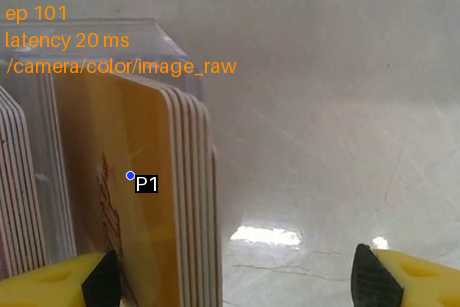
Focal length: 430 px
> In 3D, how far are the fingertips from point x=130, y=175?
3.3 centimeters.
